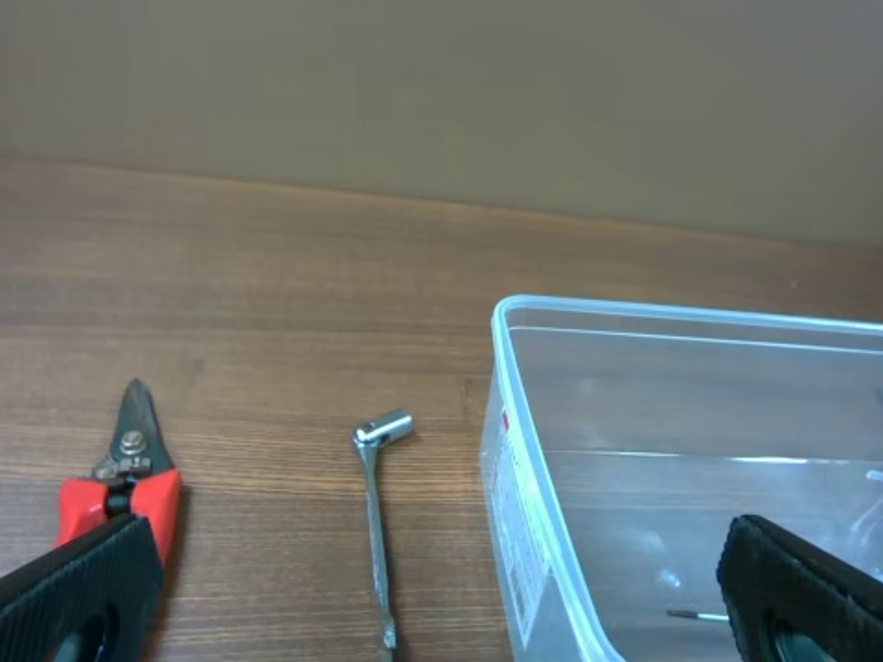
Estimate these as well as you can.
the metal socket wrench lateral position vs fingertips (millimetres; count right as positive):
-28
the metal socket wrench ahead of fingertips along the gripper's pointing direction (millimetres):
201
